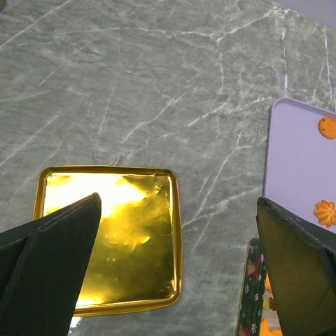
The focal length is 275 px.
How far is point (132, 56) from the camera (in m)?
0.431
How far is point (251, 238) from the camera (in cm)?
39.8
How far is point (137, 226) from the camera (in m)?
0.359
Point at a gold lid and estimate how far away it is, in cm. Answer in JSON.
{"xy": [105, 238], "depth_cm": 34.6}
